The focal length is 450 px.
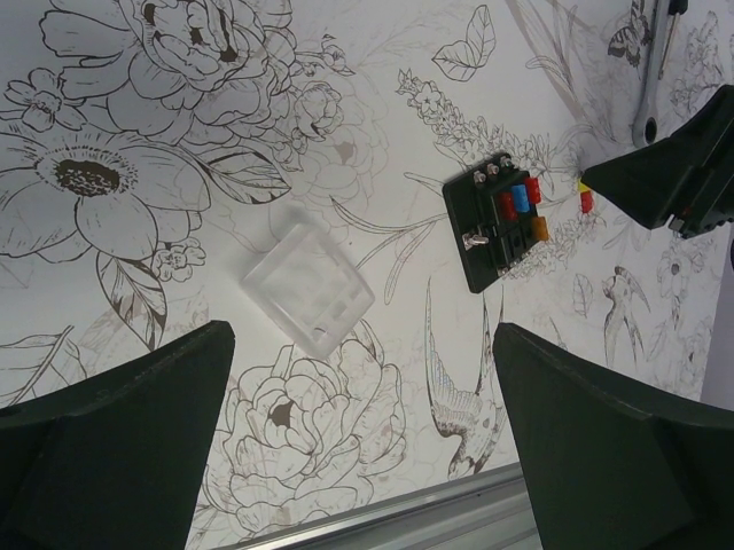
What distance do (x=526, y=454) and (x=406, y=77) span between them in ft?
0.760

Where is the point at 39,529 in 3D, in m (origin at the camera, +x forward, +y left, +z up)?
(0.066, 0.049, -0.038)

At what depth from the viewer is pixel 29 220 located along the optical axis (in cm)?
17.7

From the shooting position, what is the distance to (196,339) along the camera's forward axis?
12.2 cm

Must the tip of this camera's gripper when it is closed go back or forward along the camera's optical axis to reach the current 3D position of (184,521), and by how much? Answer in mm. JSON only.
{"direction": "back", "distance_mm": 39}

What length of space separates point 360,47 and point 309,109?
0.166 feet

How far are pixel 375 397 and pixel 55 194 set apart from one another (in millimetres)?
206

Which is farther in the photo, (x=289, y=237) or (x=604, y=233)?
(x=604, y=233)

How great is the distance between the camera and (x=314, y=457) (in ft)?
0.891

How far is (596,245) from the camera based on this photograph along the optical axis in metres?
0.430

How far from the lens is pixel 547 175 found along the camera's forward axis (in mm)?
371

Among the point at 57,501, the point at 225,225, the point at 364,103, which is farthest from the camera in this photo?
the point at 364,103

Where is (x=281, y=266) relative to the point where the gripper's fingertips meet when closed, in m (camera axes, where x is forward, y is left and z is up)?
(0.085, 0.039, 0.023)

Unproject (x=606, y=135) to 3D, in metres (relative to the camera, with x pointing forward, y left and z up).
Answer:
(0.415, -0.222, 0.132)

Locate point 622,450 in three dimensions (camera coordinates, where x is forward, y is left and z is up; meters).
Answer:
(0.075, -0.043, -0.029)

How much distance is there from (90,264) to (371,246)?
0.148 m

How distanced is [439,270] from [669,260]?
14.89 inches

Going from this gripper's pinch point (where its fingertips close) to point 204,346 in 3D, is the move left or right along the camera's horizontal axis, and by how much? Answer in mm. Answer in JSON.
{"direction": "left", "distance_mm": 39}

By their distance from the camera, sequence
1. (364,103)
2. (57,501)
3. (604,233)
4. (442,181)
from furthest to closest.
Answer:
(604,233) → (442,181) → (364,103) → (57,501)

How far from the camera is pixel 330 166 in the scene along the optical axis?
0.253m

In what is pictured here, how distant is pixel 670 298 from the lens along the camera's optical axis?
1.790ft

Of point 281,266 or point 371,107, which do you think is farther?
point 371,107

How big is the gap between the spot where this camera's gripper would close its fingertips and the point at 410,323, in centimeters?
15.7

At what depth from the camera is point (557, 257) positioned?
1.294 feet

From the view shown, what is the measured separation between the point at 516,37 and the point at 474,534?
0.396 meters

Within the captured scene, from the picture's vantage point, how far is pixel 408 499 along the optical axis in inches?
12.77

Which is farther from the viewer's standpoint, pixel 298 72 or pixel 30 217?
pixel 298 72
